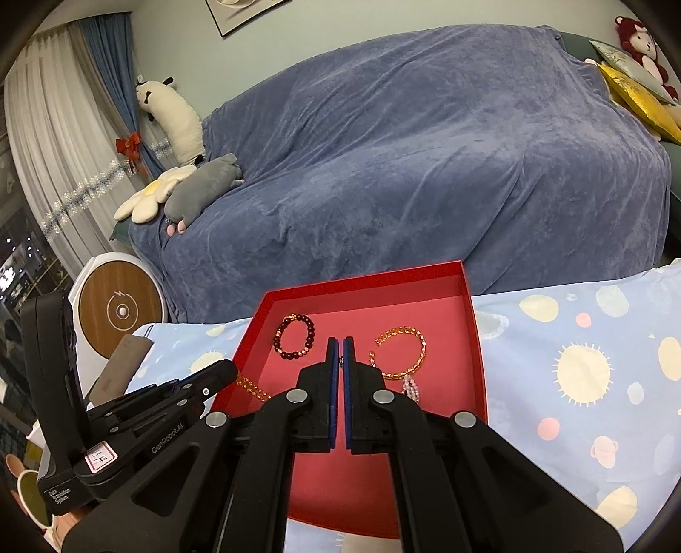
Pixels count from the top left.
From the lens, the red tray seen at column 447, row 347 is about 0.230 meters away.
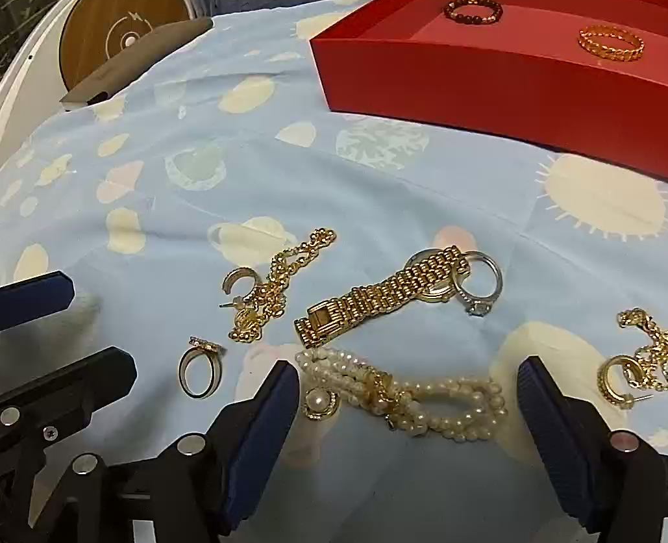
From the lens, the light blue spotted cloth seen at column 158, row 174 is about 0.243 meters away.
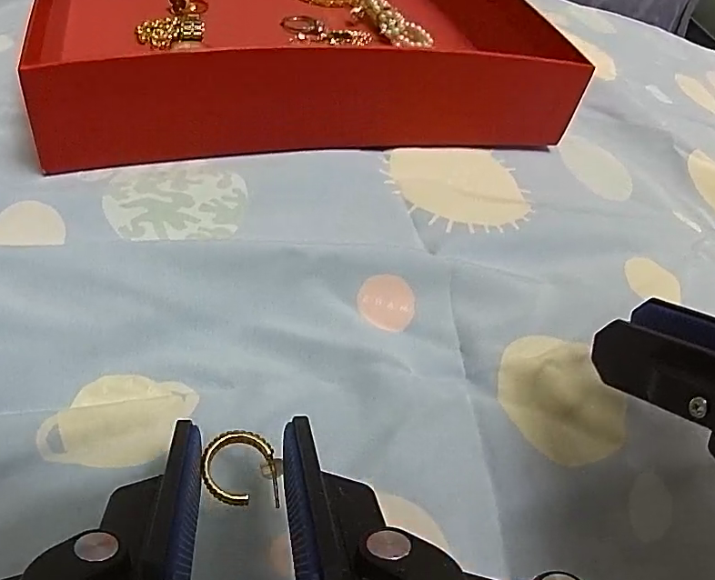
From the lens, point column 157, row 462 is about 0.136 meters away.
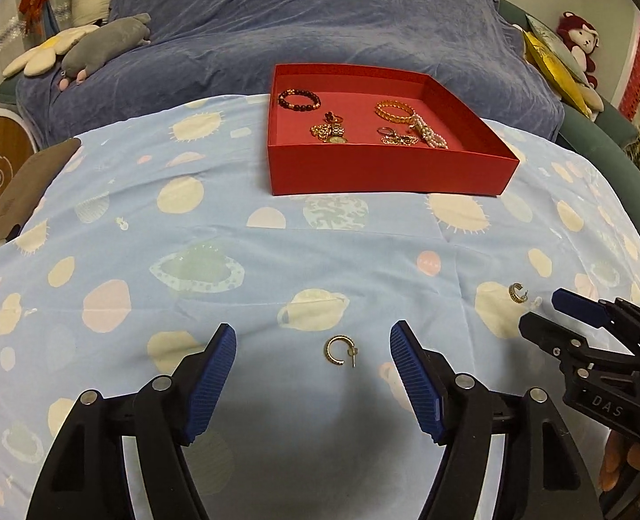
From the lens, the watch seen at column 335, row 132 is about 0.281 meters away.
